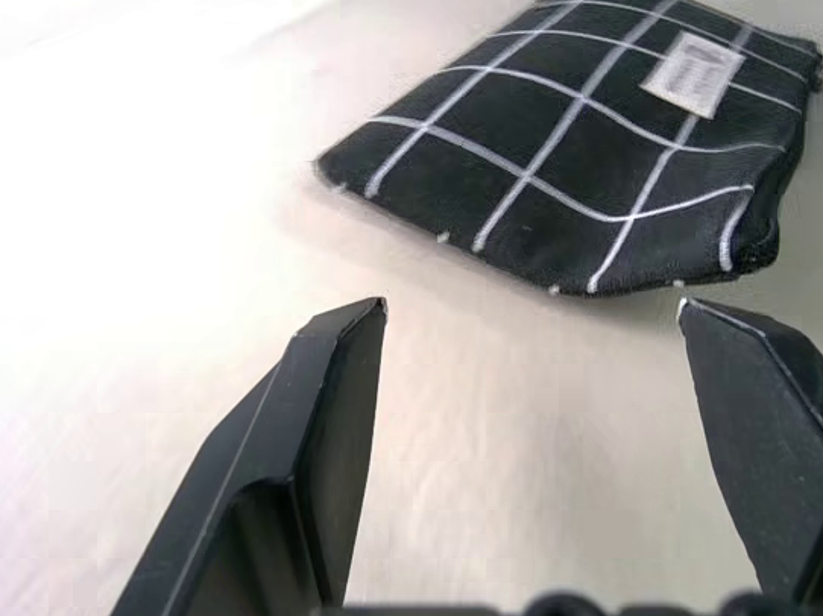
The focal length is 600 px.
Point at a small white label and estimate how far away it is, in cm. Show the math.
Location: (693, 78)
Opposite edges: (665, 57), (724, 89)
Apparent span = sqrt((724 - 665)^2 + (89 - 57)^2) = 67 px
Physical span: about 2.6 cm
Distance = focal length * physical span / apparent span = 600 * 2.6 / 67 = 23.3 cm
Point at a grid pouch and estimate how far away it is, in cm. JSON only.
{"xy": [609, 147], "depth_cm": 19.5}
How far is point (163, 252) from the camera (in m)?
0.155
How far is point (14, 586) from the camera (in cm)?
10.3
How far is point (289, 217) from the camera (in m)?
0.170
